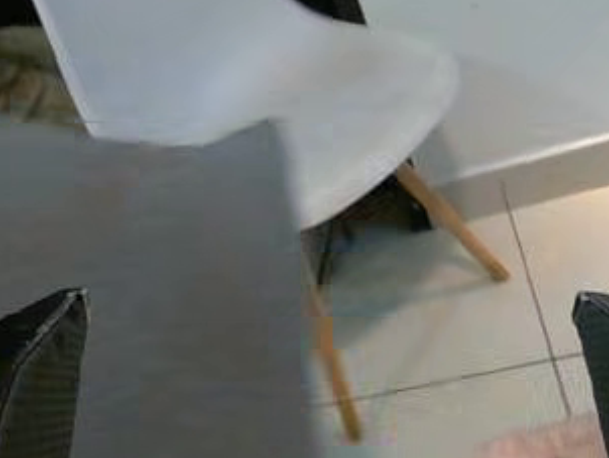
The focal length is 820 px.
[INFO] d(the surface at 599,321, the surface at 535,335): 1142 mm
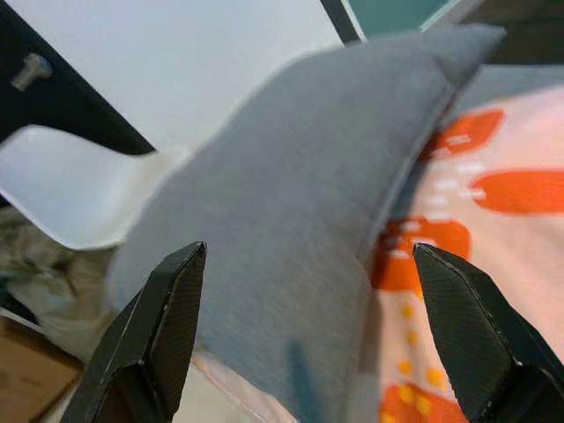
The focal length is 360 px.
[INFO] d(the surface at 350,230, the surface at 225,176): 107 mm
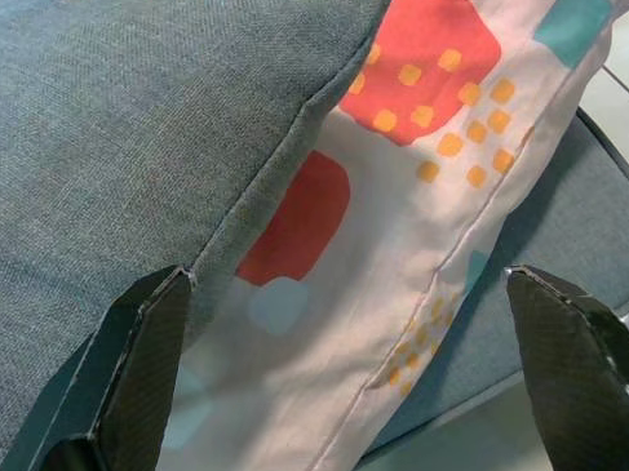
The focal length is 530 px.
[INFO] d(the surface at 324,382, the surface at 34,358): 126 mm
